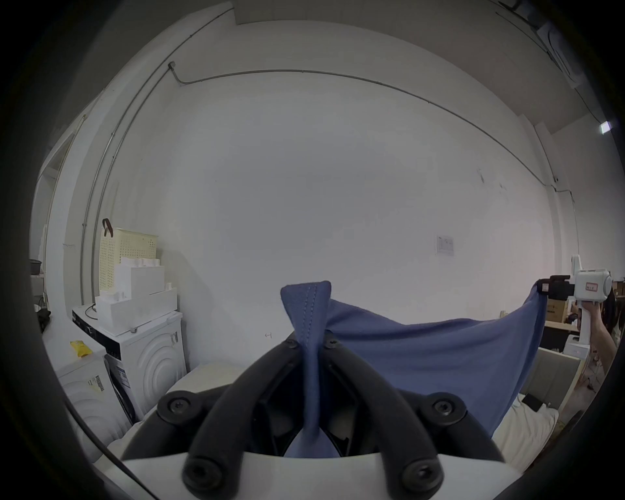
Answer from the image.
A string stretched from the spot at pixel 342,225 to the spot at pixel 173,258 would measure 1254mm.
In camera coordinates, the spot at pixel 342,225 has a depth of 1208mm.
The spot at pixel 157,179 and the spot at pixel 308,228 sit about 1402mm from each other.
As far as I can tell, the spot at pixel 157,179 is 1151mm from the camera.
